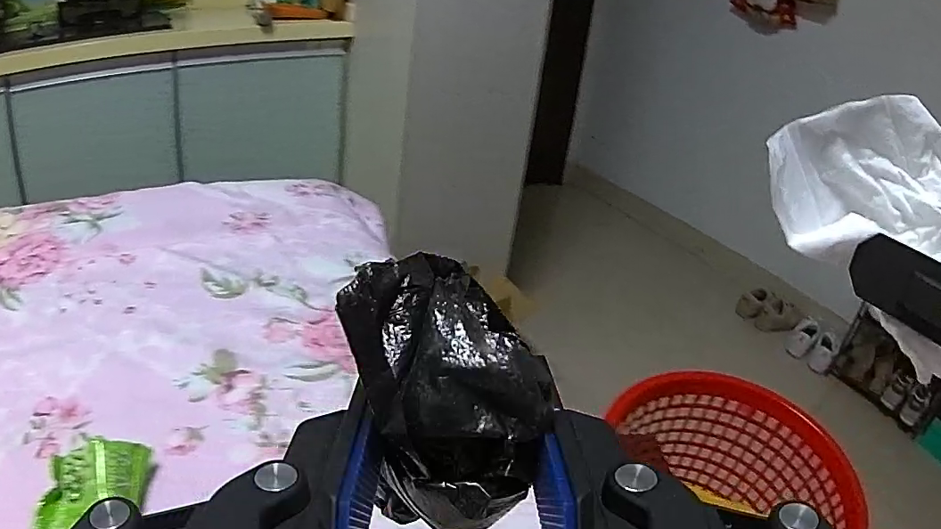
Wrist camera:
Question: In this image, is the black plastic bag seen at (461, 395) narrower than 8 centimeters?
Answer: yes

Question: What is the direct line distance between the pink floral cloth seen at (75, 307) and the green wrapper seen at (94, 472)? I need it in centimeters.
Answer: 17.6

